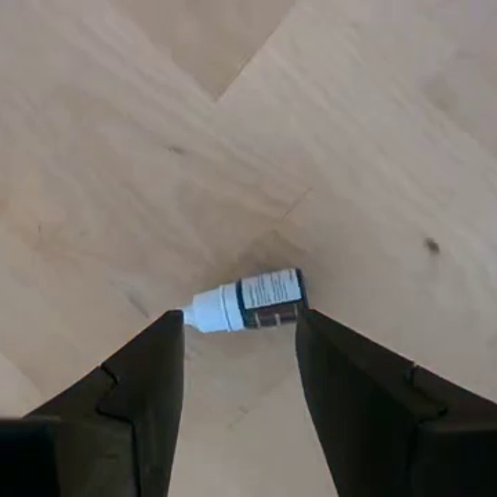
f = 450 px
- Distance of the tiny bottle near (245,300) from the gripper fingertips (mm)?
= 45
